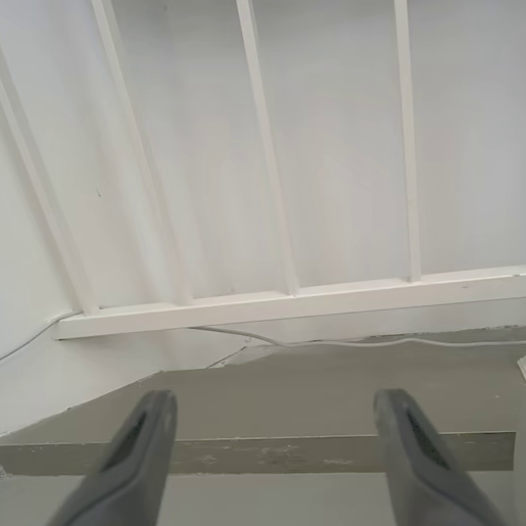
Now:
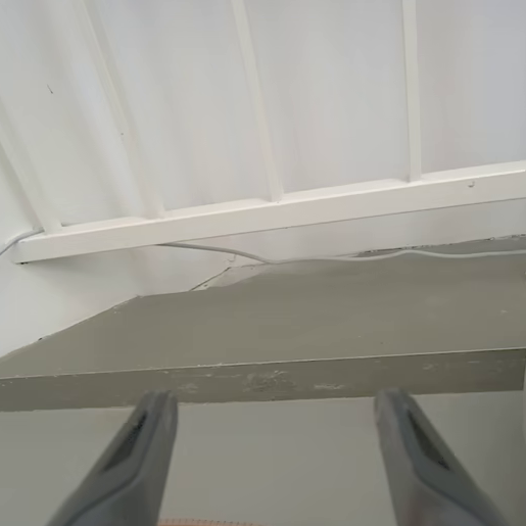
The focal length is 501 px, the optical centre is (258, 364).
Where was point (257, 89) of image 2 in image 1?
[280, 202]
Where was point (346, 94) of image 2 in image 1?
[356, 206]
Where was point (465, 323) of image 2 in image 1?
[463, 407]
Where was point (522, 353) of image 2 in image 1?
[511, 436]
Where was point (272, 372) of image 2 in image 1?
[285, 447]
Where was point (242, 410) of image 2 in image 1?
[256, 482]
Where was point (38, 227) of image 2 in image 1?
[78, 309]
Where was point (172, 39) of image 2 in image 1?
[207, 157]
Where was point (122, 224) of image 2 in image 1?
[154, 308]
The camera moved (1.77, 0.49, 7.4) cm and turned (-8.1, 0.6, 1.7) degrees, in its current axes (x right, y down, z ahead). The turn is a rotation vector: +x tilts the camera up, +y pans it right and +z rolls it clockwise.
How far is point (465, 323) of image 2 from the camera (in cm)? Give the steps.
In image 1: (463, 407)
Lens distortion: small
With the camera's turn undone = (463, 407) rotated by (8.1, -0.6, -1.7) degrees = (457, 330)
Disparity in x = 457 − 465 = -8 px, too small to triangulate
Depth ≈ 71.7 cm
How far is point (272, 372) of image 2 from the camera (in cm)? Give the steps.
In image 1: (285, 447)
Lens distortion: small
With the camera's turn undone = (285, 447) rotated by (8.1, -0.6, -1.7) degrees = (281, 375)
Disparity in x = 281 − 272 = 9 px, too small to triangulate
Depth ≈ 75.1 cm
